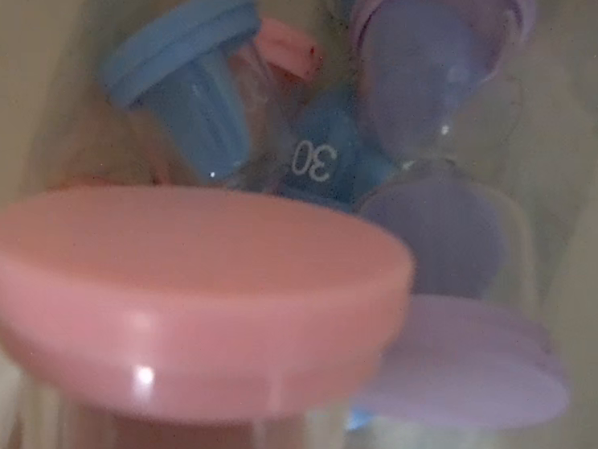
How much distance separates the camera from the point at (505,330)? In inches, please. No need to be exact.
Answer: 4
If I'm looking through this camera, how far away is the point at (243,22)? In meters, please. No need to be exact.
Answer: 0.12
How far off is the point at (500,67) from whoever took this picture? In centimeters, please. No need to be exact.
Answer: 13
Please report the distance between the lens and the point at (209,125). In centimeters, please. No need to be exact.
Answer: 12
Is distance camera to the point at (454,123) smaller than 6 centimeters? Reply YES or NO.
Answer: NO
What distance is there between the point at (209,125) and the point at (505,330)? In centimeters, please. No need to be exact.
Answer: 7
